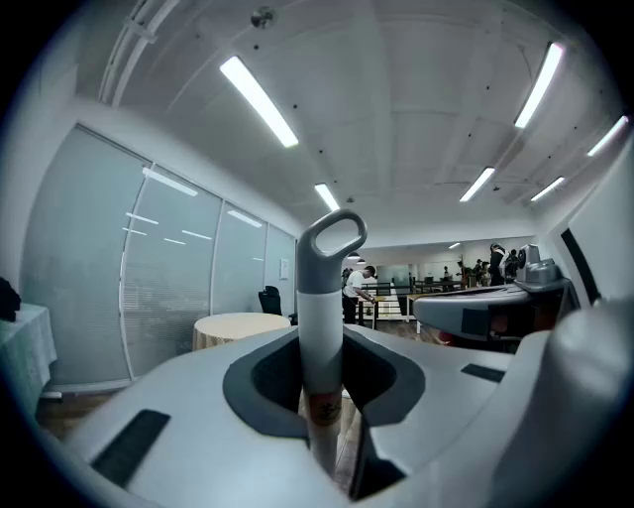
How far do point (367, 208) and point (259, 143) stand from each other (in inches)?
131.56

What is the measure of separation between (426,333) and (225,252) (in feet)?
13.07

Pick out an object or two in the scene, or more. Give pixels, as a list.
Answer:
- grey-capped handle [320,297]

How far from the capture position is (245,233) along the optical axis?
7.701 feet

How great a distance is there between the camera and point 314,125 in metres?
2.11

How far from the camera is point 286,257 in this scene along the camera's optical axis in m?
3.51

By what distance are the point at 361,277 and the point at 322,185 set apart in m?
1.75

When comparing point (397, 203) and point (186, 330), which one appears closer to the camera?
point (186, 330)

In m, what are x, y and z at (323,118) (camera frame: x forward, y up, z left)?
(1.983, 2.190, -0.084)

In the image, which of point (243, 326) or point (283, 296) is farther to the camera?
point (283, 296)

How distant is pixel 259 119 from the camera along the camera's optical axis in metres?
1.80

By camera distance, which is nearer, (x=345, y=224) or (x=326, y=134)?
(x=326, y=134)

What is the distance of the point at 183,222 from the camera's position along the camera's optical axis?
4.600 feet

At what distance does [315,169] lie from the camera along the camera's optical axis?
305.0 cm

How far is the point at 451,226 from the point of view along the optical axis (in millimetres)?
3430

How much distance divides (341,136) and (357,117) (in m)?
0.46

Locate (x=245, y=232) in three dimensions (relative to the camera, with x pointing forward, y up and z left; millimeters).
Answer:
(2349, 321, 1221)

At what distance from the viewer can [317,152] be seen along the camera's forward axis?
8.809ft
